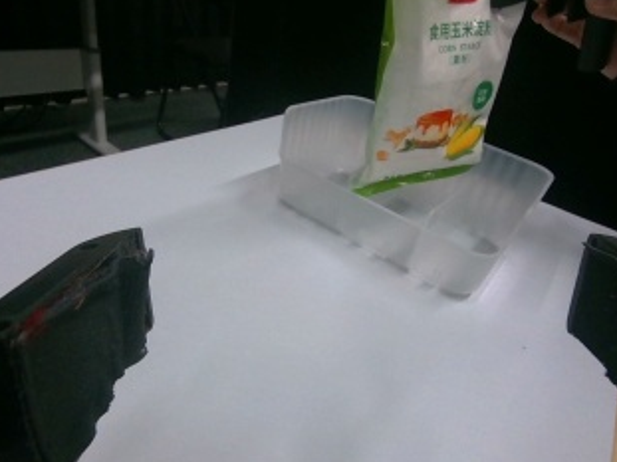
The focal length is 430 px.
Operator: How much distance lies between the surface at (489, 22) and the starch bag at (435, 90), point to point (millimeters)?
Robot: about 65 mm
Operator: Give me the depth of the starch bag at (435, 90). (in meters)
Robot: about 0.338 m
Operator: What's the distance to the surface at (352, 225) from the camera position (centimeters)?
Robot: about 39.4 cm
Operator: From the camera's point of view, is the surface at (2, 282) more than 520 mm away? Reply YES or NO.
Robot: NO
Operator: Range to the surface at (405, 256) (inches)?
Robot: about 14.7 in
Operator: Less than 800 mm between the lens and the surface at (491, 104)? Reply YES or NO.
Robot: YES
